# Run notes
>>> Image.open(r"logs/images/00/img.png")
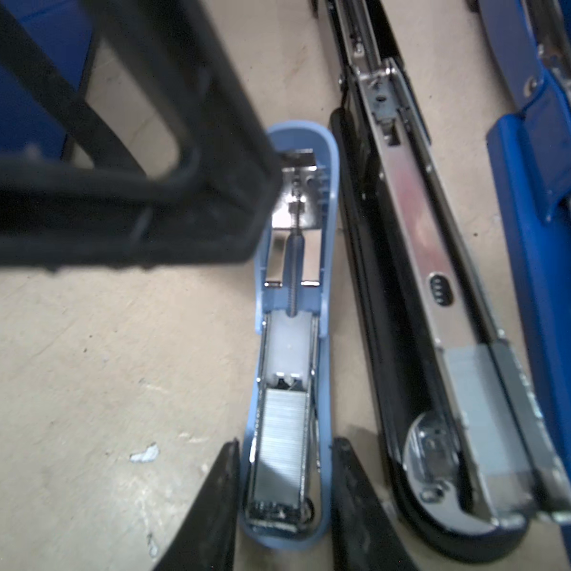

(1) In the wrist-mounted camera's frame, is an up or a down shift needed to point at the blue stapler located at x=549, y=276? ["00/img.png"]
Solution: Up
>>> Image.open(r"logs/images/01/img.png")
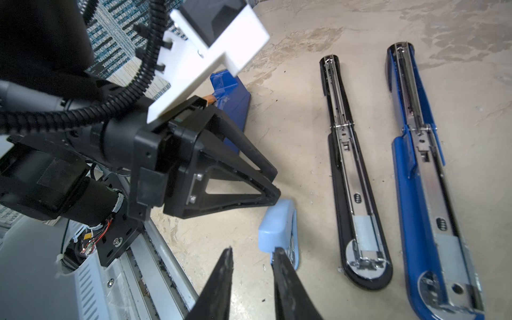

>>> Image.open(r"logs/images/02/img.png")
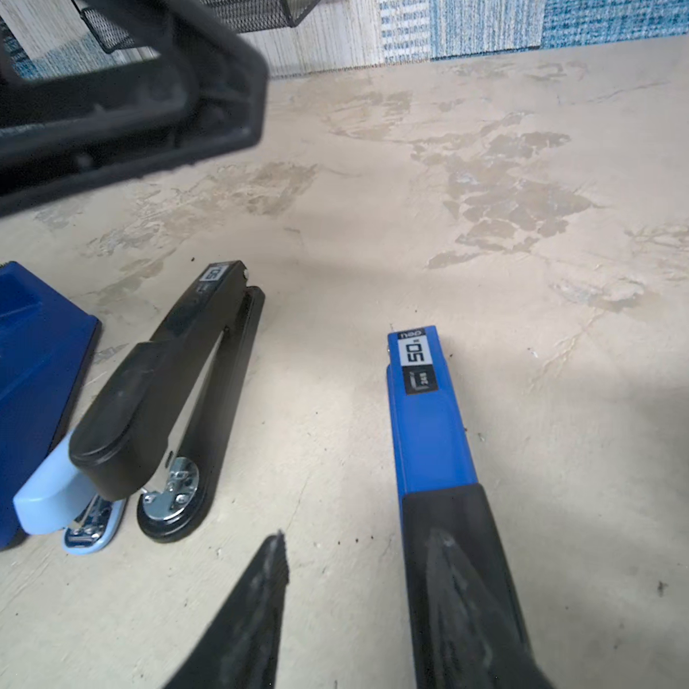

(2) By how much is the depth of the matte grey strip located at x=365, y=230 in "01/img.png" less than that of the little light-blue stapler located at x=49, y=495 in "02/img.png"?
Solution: 1.0 inches
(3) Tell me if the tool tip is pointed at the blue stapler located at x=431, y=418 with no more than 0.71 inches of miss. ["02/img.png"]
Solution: Nope
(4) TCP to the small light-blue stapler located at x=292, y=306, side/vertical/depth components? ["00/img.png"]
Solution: Right: 0.1 inches, up: 1.4 inches, forward: 0.9 inches
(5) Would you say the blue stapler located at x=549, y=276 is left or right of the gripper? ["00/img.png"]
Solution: Right
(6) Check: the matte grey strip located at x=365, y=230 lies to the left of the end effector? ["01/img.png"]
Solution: Nope
